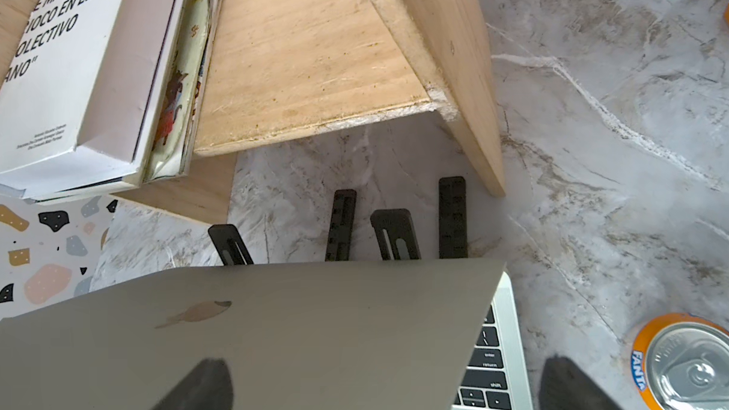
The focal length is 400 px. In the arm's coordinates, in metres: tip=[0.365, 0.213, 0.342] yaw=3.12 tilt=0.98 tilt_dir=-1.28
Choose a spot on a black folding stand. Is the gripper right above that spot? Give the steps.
Black folding stand: at (340, 226)
Spot straight below the gripper: (449, 373)
Offset right in the picture ≈ -0.207 m
Offset up in the picture ≈ 0.135 m
Picture right, in the arm's axes = (cos(yaw), sin(yaw)) = (cos(3.12), sin(3.12)) = (-1.000, 0.022)
Picture up, in the arm's axes = (-sin(yaw), cos(yaw)) = (-0.022, -1.000)
Move = offset right · picture right + offset up · picture up = -0.207 · (-1.000, 0.022) + 0.135 · (-0.022, -1.000) = (0.204, -0.140) m
Goal = tip + move = (0.365, 0.213) + (0.204, -0.140) = (0.569, 0.073) m
Length of the move = √(0.204² + (-0.140)²) = 0.247 m
Lined up (within 0.02 m)? 0.247 ≥ 0.02, so no
